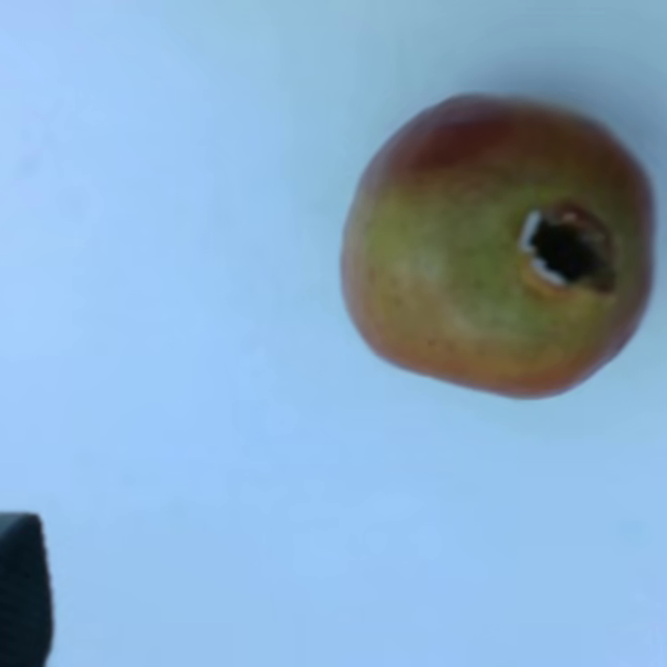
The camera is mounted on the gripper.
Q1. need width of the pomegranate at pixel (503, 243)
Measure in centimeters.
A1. Approximately 7.3 cm

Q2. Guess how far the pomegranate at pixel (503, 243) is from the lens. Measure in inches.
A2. Approximately 7.1 in

